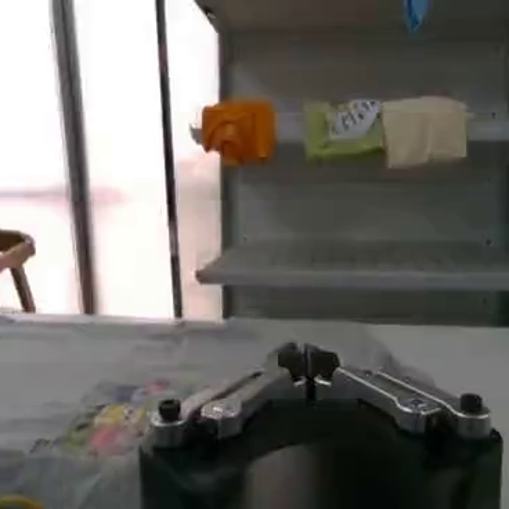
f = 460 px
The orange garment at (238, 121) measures 18 centimeters across.
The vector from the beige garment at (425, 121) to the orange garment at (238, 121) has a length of 45 centimeters.
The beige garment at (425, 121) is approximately 19 centimeters in width.
